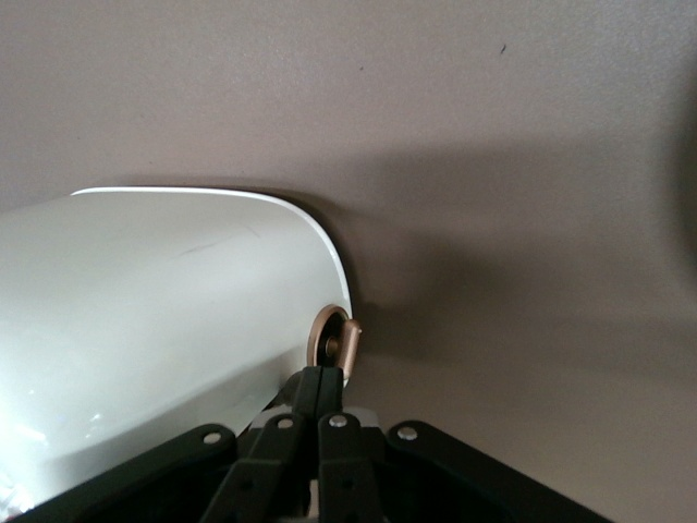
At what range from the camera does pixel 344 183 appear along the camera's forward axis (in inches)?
8.36

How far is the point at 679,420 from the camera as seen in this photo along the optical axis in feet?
0.610

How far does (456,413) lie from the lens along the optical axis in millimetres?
232

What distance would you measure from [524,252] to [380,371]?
0.106 meters

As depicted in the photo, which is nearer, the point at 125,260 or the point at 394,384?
the point at 125,260

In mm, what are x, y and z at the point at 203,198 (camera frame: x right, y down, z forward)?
(-74, -31, 206)

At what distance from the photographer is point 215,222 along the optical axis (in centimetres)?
17.8

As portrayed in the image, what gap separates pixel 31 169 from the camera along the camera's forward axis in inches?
12.17

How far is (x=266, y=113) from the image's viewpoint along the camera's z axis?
21.7 centimetres

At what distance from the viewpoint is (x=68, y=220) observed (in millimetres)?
169

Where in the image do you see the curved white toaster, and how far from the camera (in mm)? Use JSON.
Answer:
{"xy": [163, 316], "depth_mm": 132}

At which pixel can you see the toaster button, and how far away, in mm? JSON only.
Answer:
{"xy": [338, 342], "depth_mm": 202}

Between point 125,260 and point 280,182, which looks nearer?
point 125,260

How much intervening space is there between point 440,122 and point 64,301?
0.156 metres

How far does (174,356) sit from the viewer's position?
0.128m

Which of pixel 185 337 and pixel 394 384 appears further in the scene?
pixel 394 384

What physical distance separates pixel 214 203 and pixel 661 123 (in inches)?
7.36

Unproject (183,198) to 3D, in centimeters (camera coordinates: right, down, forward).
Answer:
(-8.3, -3.1, 20.5)

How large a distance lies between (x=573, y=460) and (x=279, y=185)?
210 millimetres
